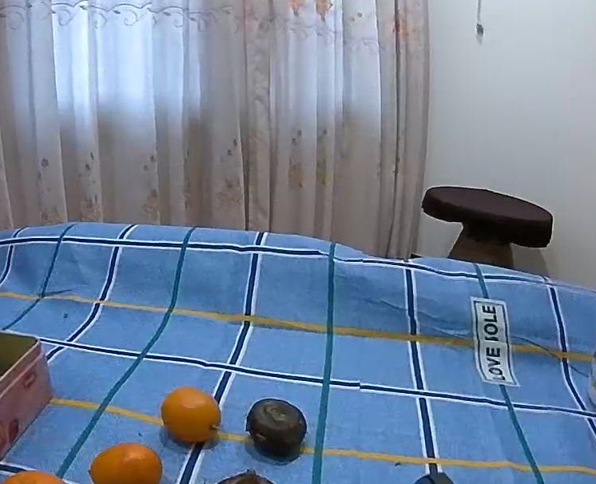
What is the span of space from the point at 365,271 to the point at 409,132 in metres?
2.13

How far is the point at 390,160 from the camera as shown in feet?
7.74

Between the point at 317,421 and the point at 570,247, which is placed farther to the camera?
the point at 570,247

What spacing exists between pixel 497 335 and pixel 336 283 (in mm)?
162

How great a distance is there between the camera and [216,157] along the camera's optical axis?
153.5 cm

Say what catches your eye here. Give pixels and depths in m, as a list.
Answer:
- blue checked cloth (358, 360): 0.404 m

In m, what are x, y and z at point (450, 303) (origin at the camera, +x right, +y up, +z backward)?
(0.144, -0.053, -0.444)

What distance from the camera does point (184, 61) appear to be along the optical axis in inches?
55.02

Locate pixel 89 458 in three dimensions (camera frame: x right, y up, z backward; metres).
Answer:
(-0.128, -0.133, -0.263)

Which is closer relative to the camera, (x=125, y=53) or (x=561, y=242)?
(x=125, y=53)

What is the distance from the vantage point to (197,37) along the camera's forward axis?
1.44 m

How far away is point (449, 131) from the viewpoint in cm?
252.8

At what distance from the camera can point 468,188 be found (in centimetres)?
239.0

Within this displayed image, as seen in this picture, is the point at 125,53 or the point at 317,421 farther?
the point at 125,53

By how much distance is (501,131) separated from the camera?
2.38m

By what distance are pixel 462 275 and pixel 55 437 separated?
0.39 m

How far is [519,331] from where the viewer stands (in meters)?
0.43

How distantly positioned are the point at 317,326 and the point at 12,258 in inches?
14.83
